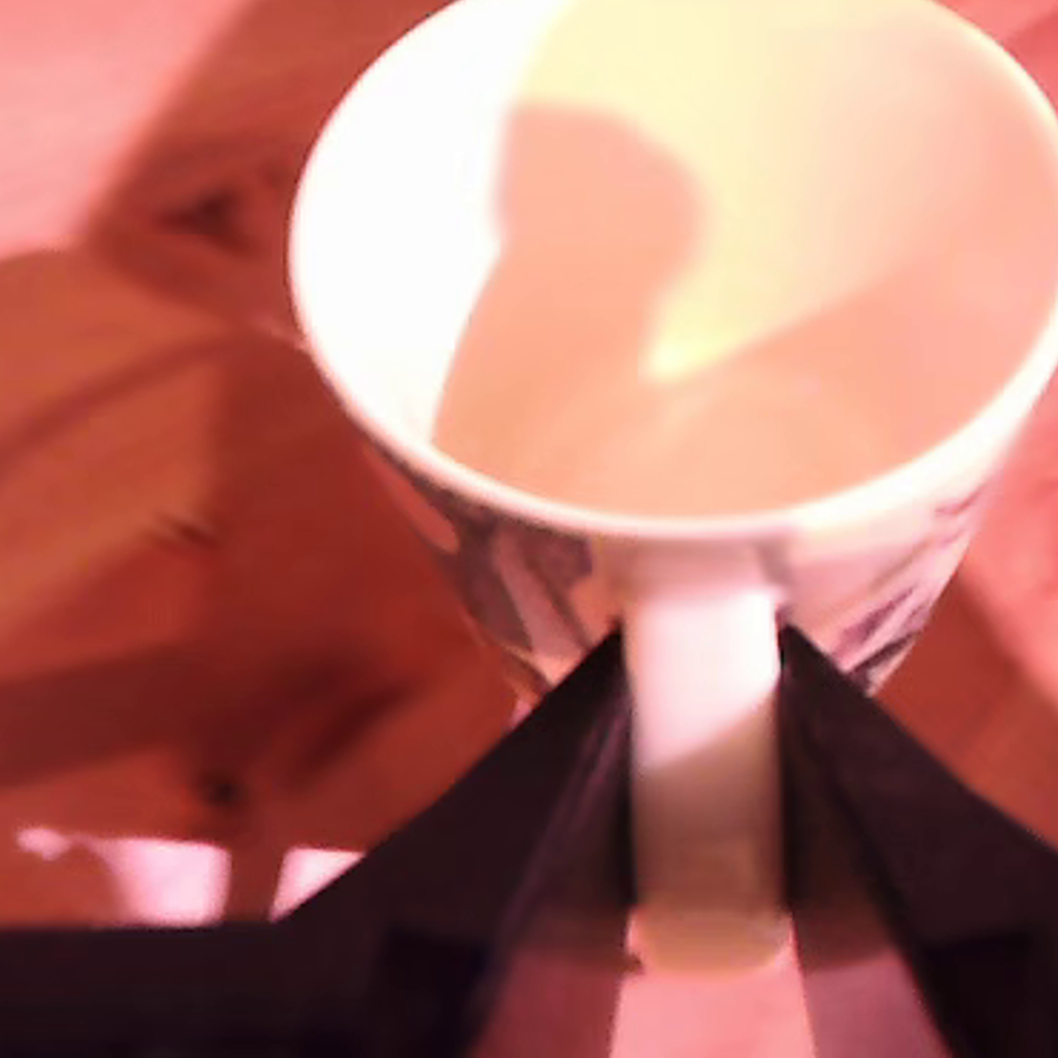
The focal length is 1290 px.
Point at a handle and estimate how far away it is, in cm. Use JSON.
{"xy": [699, 601], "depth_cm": 11.7}
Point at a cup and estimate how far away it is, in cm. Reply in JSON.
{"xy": [690, 244], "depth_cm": 18.9}
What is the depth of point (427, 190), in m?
0.157
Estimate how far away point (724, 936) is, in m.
0.115
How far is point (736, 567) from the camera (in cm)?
11.7
